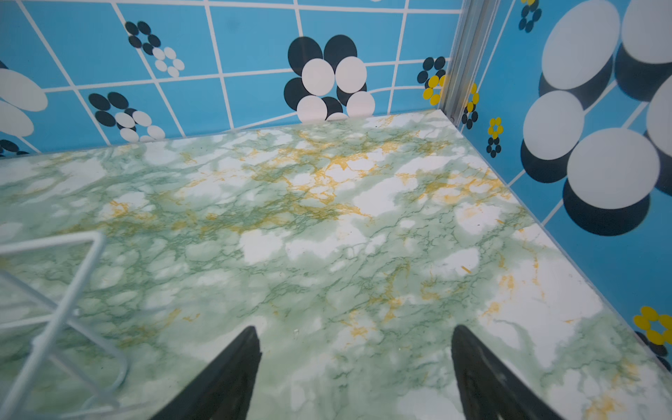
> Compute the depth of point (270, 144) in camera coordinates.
14.4in.
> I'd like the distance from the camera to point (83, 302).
8.3in.
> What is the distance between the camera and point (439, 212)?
10.9in.
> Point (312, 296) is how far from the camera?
8.4in.
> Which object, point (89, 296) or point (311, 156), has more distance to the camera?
Point (311, 156).
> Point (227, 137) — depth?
14.9in.
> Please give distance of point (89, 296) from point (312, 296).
8.1in.
